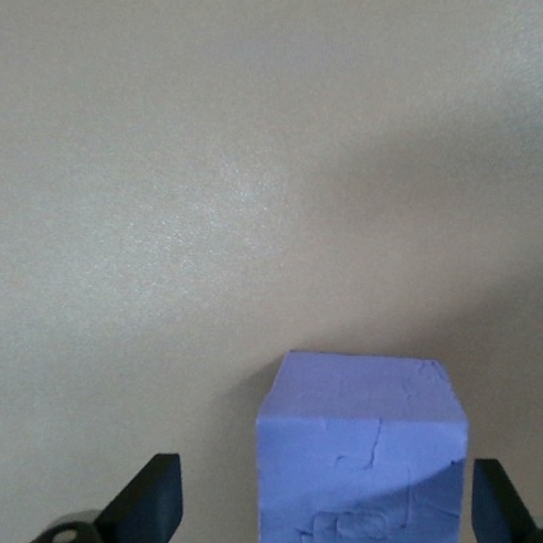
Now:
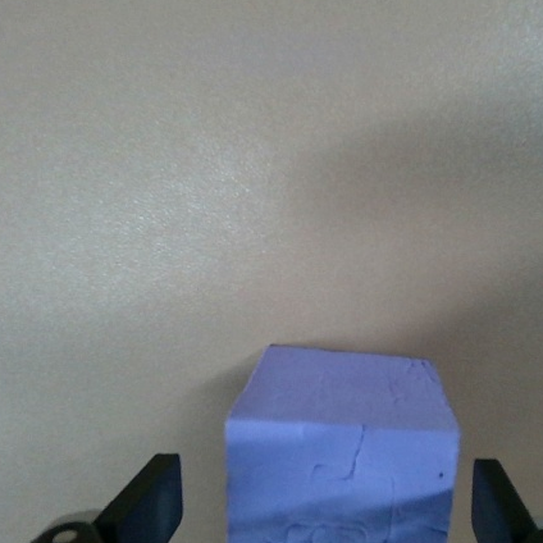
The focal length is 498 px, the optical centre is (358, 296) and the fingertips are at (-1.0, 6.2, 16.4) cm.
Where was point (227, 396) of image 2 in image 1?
[252, 399]
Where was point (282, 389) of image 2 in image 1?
[304, 390]
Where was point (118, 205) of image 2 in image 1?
[147, 226]
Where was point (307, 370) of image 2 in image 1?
[326, 372]
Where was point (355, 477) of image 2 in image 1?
[374, 467]
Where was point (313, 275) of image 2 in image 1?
[327, 285]
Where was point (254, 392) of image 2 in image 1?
[279, 393]
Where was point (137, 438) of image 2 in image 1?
[169, 441]
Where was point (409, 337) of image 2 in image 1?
[419, 339]
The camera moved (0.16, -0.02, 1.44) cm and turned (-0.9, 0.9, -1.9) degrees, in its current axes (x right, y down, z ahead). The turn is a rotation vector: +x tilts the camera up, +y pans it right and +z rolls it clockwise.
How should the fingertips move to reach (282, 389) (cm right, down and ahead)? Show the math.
Same point in image 1: (304, 390)
Lens distortion: small
Without the rotation = (304, 390) rotated by (0.9, -0.9, 1.9) degrees = (293, 380)
Shift in x = 293 - 282 = 11 px
Pixels from centre = 293 - 358 = -65 px
Depth = (focal length × move right - pixels from centre × move ahead) / shift = (498 × 0.16 - (-65) × 1.44) / 11 = (79.68 - (-93.6)) / 11 = 173.28 / 11 = 15.8 cm
Right of the camera = (x - centre x) × depth / focal length = (282 - 358) × 15.8 / 498 = -2.4 cm
Down from the camera = (y - centre y) × depth / focal length = (389 - 296) × 15.8 / 498 = 3.0 cm
Offset = (right, down, depth) - fingertips = (-2.4, 3.0, 15.8) - (-1.0, 6.2, 16.4) = (-1.4, -3.2, -0.6) cm
Between the fingers? no
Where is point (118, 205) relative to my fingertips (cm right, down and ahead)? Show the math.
Same point in image 1: (147, 226)
Lens distortion: small
Without the rotation = (147, 226) rotated by (0.9, -0.9, 1.9) degrees = (140, 210)
Shift in x = 140 - 118 = 22 px
Pixels from centre = 140 - 358 = -218 px
Depth = (focal length × move right - pixels from centre × move ahead) / shift = (498 × 0.16 - (-218) × 1.44) / 22 = (79.68 - (-313.92)) / 22 = 393.6 / 22 = 17.9 cm
Right of the camera = (x - centre x) × depth / focal length = (118 - 358) × 17.9 / 498 = -8.6 cm
Down from the camera = (y - centre y) × depth / focal length = (205 - 296) × 17.9 / 498 = -3.3 cm
Offset = (right, down, depth) - fingertips = (-8.6, -3.3, 17.9) - (-1.0, 6.2, 16.4) = (-7.6, -9.5, 1.5) cm
Between the fingers? no
